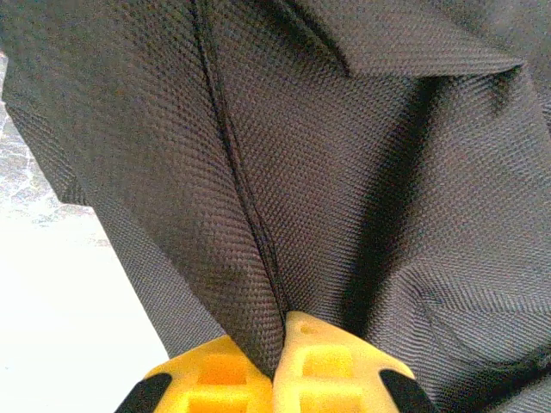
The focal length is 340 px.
Looking through the camera, point (142,318) is about 158 millimeters away.
From where the picture was taken, point (362,34) is about 98 millimeters away.
From the viewpoint of this photo, point (305,118) is 104 millimeters away.
From the viewpoint of this photo, point (512,154) is 121 millimeters away.
From point (288,343) to point (224,211) it is 33 millimeters.
From where the picture was taken, point (229,99) is about 89 millimeters away.
